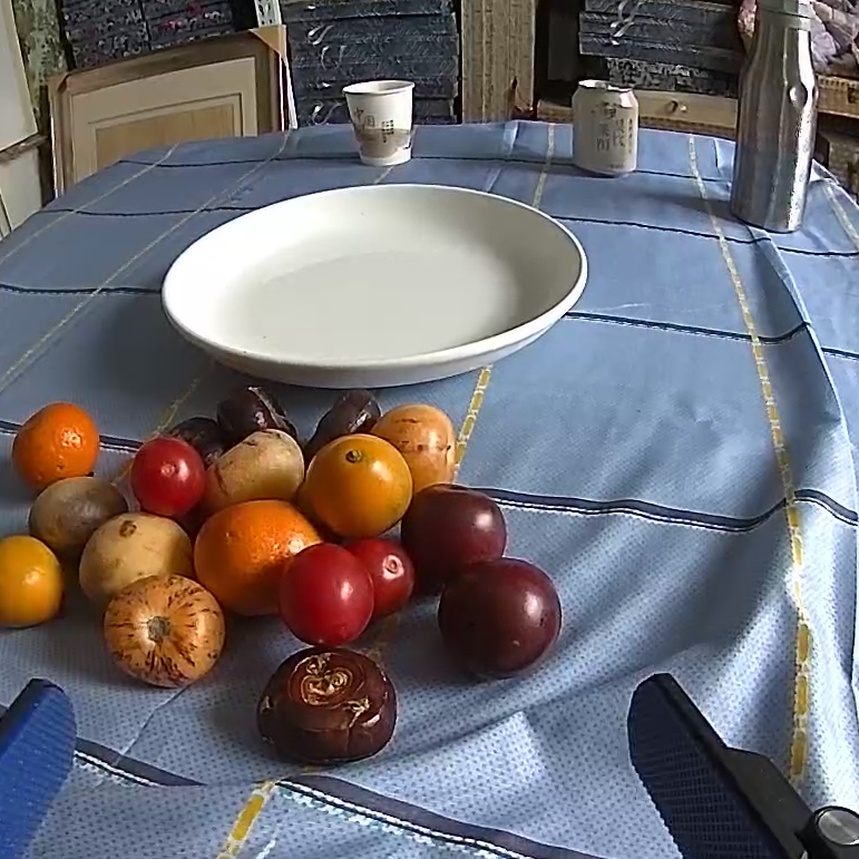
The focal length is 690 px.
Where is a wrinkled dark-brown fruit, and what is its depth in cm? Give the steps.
Position in the image: (329, 703)
Opposite edges: (259, 705), (396, 705)
Apparent size = 396 − 259 = 137 px
Physical size ≈ 4.1 cm
Depth = focal length × physical size ÷ apparent size = 690 × 4.1 ÷ 137 = 20.6 cm
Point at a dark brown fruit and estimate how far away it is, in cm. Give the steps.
Position in the image: (503, 607)
Opposite edges: (447, 643), (555, 589)
Apparent size = √((555 − 447)² + (643 − 589)²) = 121 px
Physical size ≈ 3.9 cm
Depth = focal length × physical size ÷ apparent size = 690 × 3.9 ÷ 121 = 22.2 cm
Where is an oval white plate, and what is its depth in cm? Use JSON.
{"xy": [403, 281], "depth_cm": 43.0}
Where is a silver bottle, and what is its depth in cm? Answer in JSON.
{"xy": [774, 125], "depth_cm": 42.8}
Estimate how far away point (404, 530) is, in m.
0.245
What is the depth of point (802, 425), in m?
0.294
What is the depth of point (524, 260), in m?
0.425
